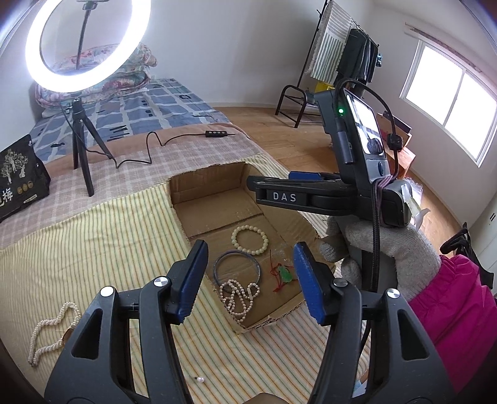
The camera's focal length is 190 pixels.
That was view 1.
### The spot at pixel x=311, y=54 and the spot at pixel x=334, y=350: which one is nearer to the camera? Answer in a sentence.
Pretty sure it's the spot at pixel x=334, y=350.

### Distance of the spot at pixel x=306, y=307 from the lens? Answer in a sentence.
It's roughly 0.246 m from the lens.

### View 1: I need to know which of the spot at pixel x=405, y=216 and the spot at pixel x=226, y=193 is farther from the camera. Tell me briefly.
Probably the spot at pixel x=226, y=193.

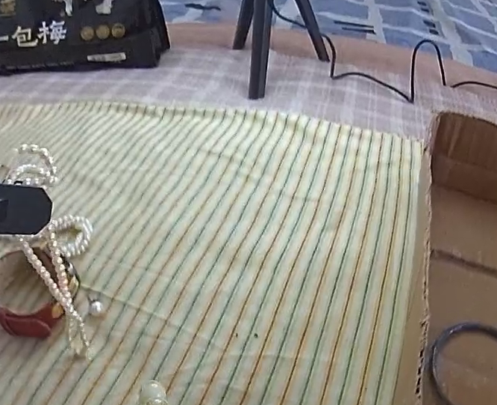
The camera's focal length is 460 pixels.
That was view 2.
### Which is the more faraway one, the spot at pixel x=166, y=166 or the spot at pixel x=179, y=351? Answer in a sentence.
The spot at pixel x=166, y=166 is farther.

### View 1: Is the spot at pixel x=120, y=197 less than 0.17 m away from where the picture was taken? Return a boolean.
False

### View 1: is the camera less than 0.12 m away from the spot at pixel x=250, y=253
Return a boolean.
False

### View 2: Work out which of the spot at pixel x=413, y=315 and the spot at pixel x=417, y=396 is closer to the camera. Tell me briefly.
The spot at pixel x=417, y=396, by the look of it.

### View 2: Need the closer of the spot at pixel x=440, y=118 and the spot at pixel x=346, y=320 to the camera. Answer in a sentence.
The spot at pixel x=346, y=320 is closer to the camera.

